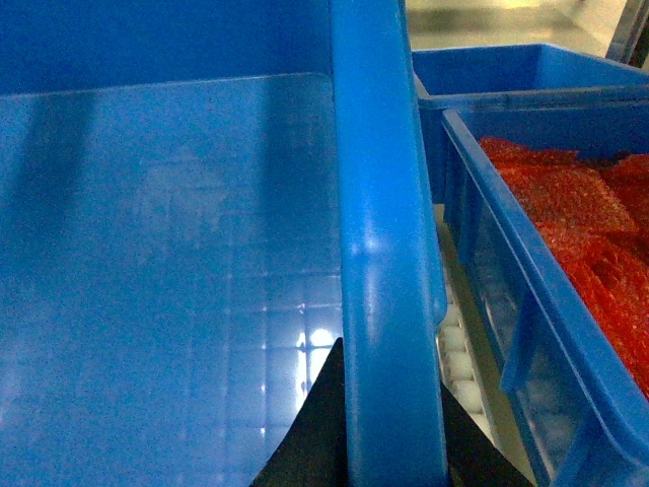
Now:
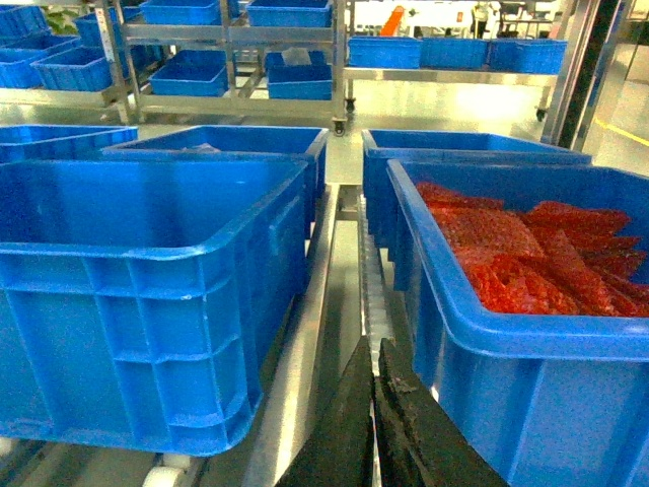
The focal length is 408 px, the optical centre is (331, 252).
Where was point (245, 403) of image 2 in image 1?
hidden
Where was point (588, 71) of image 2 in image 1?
out of view
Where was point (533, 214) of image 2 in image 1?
[618, 171]
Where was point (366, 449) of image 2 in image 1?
on the gripper
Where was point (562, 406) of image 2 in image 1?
out of view
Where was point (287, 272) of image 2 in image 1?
hidden
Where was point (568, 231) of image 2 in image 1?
out of view
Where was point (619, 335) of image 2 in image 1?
out of view
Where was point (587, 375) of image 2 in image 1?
out of view
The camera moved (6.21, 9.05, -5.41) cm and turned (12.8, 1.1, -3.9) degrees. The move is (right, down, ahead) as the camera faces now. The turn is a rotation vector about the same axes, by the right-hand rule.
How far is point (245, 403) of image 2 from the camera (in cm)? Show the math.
In image 1: hidden, so can't triangulate
Estimated depth ≈ 31.1 cm
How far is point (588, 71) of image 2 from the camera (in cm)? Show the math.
In image 1: out of view, so can't triangulate
Estimated depth ≈ 80.9 cm
